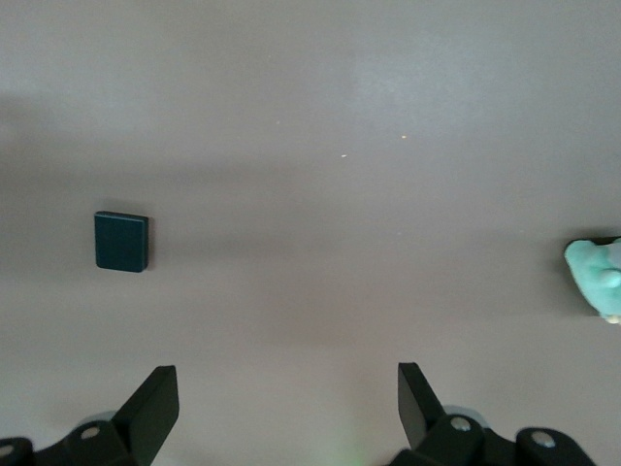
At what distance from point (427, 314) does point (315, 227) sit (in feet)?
0.719

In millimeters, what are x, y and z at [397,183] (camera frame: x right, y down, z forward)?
(117, -71, 520)

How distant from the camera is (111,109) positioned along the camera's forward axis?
1.640 feet

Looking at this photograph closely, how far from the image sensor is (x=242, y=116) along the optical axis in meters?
0.499

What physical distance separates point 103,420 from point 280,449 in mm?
637

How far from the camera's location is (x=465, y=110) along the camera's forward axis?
1.610 ft

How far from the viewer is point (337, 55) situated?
1.559 ft

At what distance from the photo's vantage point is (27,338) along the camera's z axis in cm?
60.3

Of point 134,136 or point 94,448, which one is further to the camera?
point 134,136

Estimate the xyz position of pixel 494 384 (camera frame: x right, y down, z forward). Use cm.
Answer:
(29.7, 24.6, 60.9)

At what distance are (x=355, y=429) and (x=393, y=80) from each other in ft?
1.829

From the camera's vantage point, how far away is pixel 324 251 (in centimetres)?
55.1

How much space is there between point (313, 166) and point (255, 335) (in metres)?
0.279

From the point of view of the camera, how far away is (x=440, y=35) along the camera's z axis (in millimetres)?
465

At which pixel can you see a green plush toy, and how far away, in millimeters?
(599, 277), 470 millimeters

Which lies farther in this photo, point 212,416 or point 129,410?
point 212,416

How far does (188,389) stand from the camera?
0.624m

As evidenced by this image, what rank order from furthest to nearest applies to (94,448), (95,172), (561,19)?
(95,172), (561,19), (94,448)
